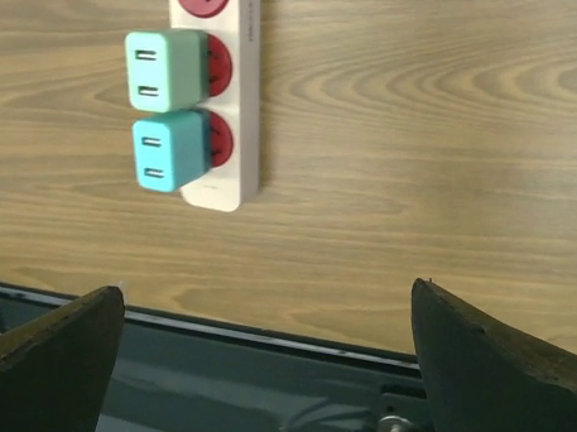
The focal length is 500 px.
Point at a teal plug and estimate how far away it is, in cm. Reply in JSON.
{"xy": [167, 62], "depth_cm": 25.2}
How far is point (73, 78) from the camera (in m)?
0.371
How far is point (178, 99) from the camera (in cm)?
26.5
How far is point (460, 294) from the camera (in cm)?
32.3
